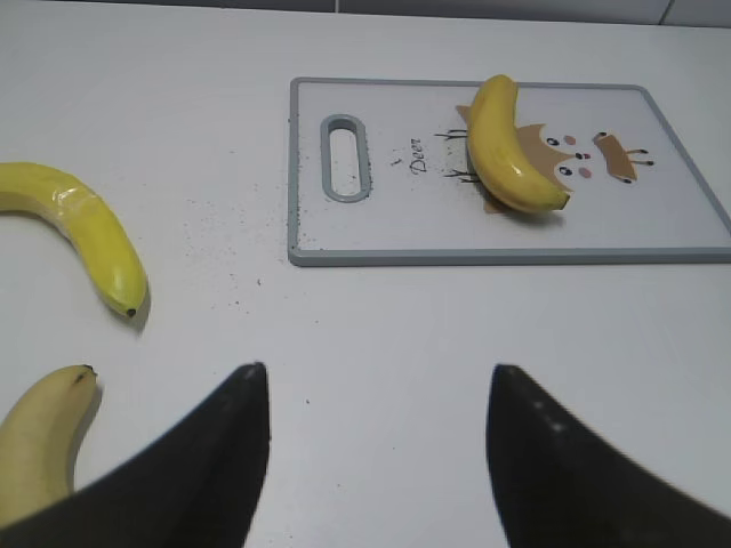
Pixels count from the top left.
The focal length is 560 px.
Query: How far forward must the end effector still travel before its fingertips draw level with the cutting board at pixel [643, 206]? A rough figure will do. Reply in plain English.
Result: Approximately 35cm.
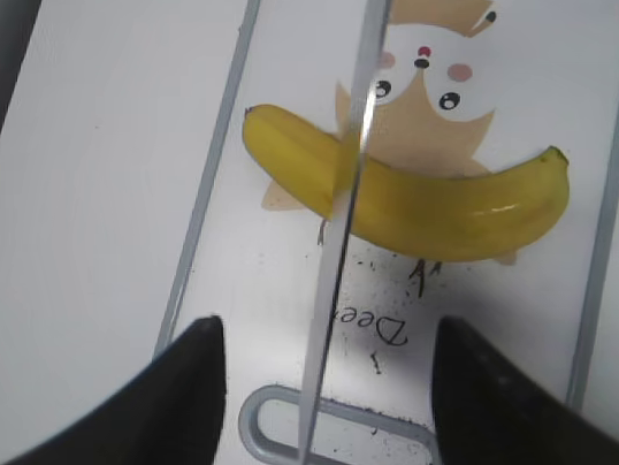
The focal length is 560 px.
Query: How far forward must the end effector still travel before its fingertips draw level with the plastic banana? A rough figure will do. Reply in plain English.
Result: Approximately 14cm.
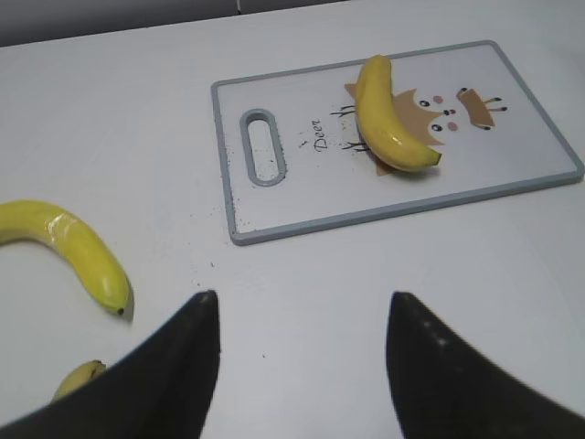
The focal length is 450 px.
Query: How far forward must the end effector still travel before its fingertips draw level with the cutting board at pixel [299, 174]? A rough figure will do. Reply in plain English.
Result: Approximately 34cm.
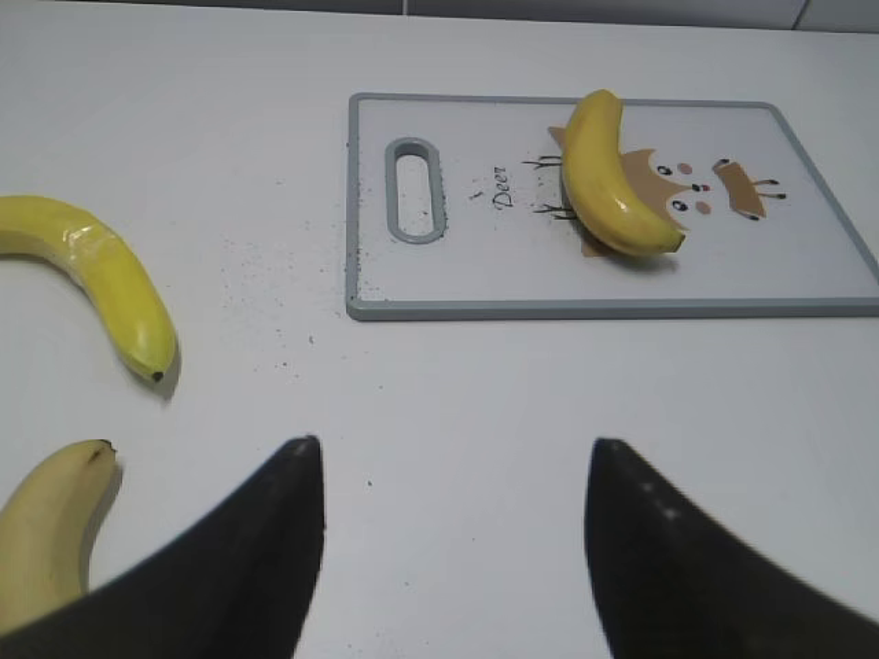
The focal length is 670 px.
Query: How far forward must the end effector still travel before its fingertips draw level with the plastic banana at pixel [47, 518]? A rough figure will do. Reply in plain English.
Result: Approximately 14cm.
